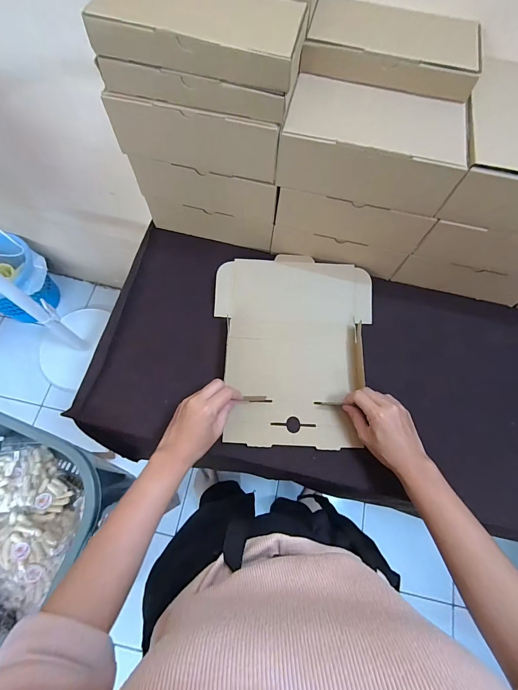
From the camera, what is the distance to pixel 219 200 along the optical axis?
18.69 inches

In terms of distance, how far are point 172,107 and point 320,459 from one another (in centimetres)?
46.8

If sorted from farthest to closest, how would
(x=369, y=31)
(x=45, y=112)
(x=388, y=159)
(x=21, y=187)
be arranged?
(x=21, y=187), (x=45, y=112), (x=388, y=159), (x=369, y=31)

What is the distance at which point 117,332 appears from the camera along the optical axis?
19.44 inches

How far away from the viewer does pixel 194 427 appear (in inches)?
15.38

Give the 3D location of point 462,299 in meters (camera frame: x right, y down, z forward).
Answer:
(0.346, -0.077, 0.558)

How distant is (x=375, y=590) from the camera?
0.236 m

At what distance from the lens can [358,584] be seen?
24.4 cm

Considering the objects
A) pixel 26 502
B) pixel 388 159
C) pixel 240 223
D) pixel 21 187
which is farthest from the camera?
pixel 21 187

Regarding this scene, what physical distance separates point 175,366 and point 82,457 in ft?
0.560

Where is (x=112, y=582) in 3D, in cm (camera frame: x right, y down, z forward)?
(-13.4, 21.7, 30.1)

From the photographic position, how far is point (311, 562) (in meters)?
0.276

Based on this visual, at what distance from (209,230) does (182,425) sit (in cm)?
31.7

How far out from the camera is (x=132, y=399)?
463 mm

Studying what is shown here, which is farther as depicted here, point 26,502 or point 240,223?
point 26,502

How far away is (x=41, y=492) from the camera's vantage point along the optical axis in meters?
0.675

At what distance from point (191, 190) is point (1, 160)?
81.0cm

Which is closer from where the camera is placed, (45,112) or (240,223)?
(240,223)

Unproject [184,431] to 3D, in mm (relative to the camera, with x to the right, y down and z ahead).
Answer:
(-89, 103, 390)

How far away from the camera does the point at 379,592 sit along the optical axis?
0.235 m

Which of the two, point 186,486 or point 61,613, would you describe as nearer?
point 61,613

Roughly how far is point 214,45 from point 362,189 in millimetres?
258

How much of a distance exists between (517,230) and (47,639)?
631 millimetres
